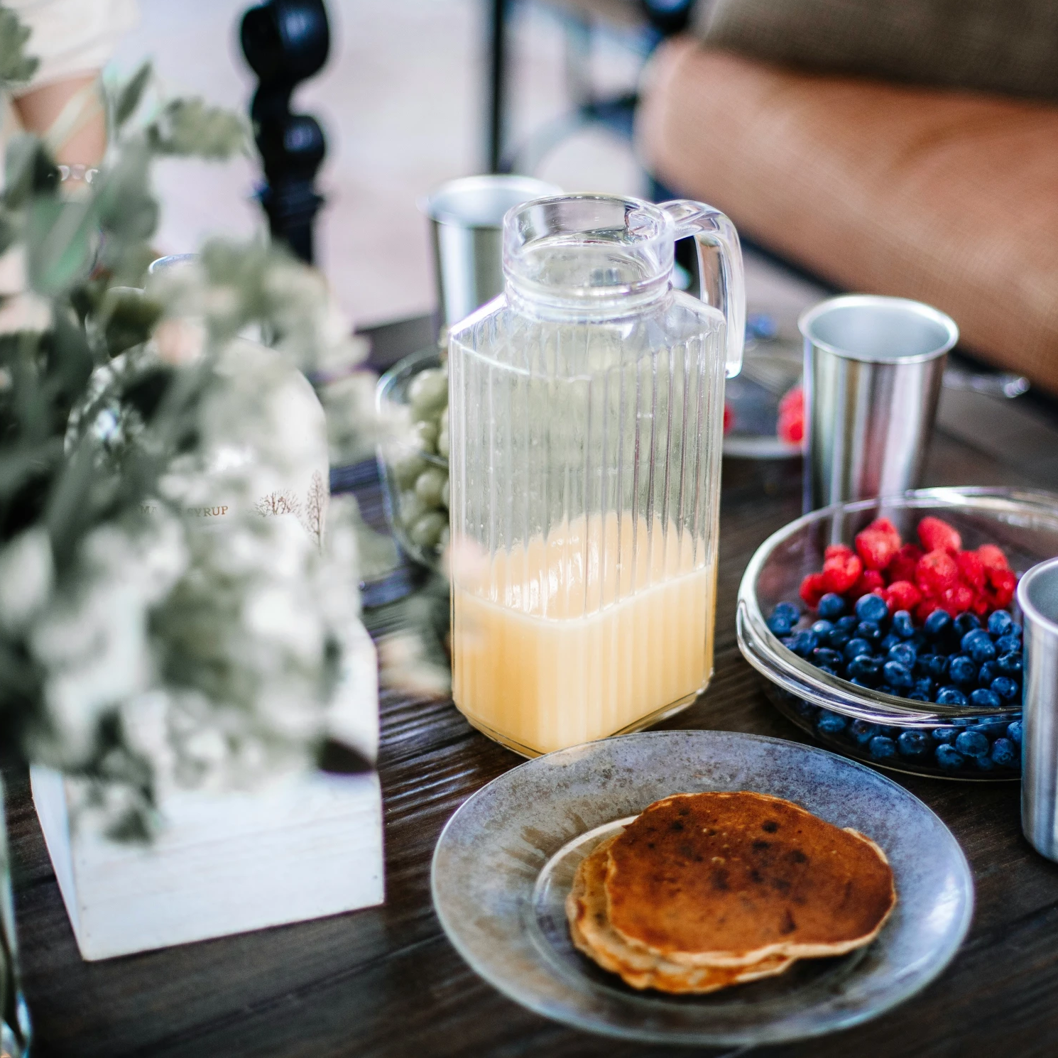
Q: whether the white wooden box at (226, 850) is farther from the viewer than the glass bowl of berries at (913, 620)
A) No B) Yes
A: A
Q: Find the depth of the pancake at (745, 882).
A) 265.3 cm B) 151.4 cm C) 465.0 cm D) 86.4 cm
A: D
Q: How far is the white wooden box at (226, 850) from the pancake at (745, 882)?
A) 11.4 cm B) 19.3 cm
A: B
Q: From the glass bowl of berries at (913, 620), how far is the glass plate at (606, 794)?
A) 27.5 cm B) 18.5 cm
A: B
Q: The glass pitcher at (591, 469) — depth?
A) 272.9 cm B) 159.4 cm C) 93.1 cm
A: C
